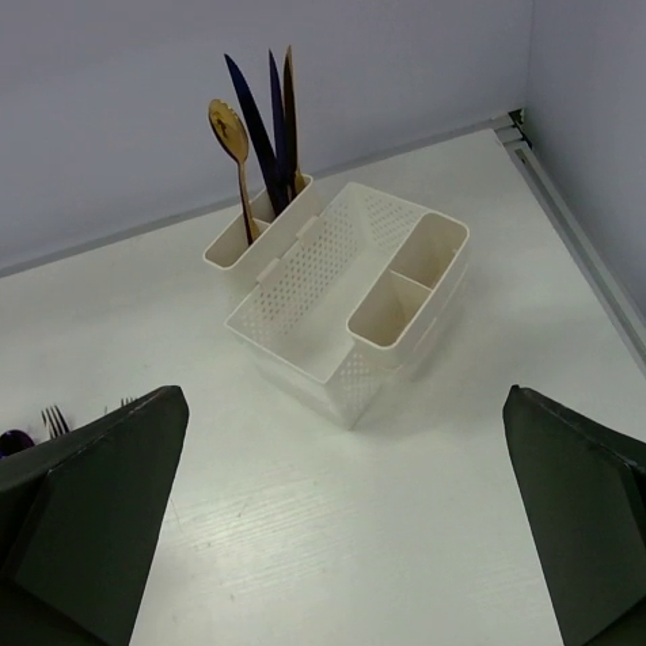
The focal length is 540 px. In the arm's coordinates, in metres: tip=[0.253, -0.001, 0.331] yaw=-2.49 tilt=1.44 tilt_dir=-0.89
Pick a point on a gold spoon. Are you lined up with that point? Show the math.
Gold spoon: at (230, 140)
Going straight down, the gripper lands at: (428, 575)
Offset right in the image ≈ -0.134 m
Offset up in the image ≈ 0.329 m
Image right, in the arm's axes = (cos(yaw), sin(yaw)) = (cos(-2.49), sin(-2.49)) = (-0.795, -0.606)
Image up, in the arm's axes = (-sin(yaw), cos(yaw)) = (0.606, -0.795)
Move = offset right × image right + offset up × image up = -0.134 × (-0.795, -0.606) + 0.329 × (0.606, -0.795) = (0.306, -0.180) m
Target = tip + move = (0.253, -0.001) + (0.306, -0.180) = (0.559, -0.181) m
Distance to move = √(0.306² + (-0.180)²) = 0.355 m
Lined up (within 0.02 m)? 0.355 ≥ 0.02, so no
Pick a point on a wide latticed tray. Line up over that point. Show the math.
Wide latticed tray: at (306, 333)
Going straight down, the gripper lands at: (428, 575)
Offset right in the image ≈ -0.111 m
Offset up in the image ≈ 0.239 m
Image right, in the arm's axes = (cos(yaw), sin(yaw)) = (cos(-2.49), sin(-2.49)) = (-0.795, -0.606)
Image up, in the arm's axes = (-sin(yaw), cos(yaw)) = (0.606, -0.795)
Move = offset right × image right + offset up × image up = -0.111 × (-0.795, -0.606) + 0.239 × (0.606, -0.795) = (0.233, -0.123) m
Target = tip + move = (0.253, -0.001) + (0.233, -0.123) = (0.486, -0.124) m
Distance to move = √(0.233² + (-0.123)²) = 0.263 m
Lined up already (within 0.02 m)? 0.263 ≥ 0.02, so no
